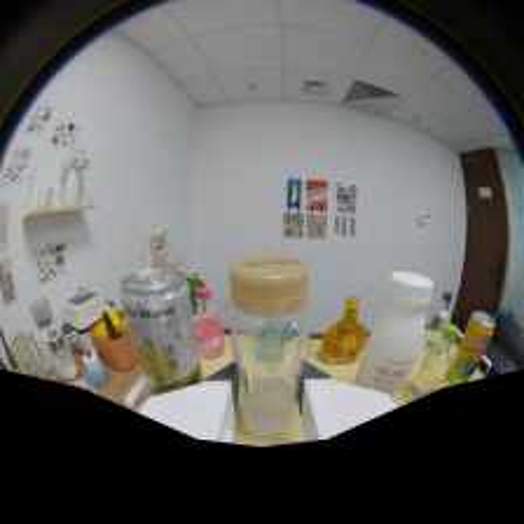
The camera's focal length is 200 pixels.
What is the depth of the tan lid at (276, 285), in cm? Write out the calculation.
Real span ≈ 3.0 cm
Edge pixels: (232, 285), (307, 285)
Span in the image = 307 - 232 = 75 px
Distance = focal length · real span / span in the image = 200 · 3.0 / 75 = 8.0 cm
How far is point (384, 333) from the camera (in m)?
0.129
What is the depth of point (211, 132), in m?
1.761
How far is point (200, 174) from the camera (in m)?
1.870
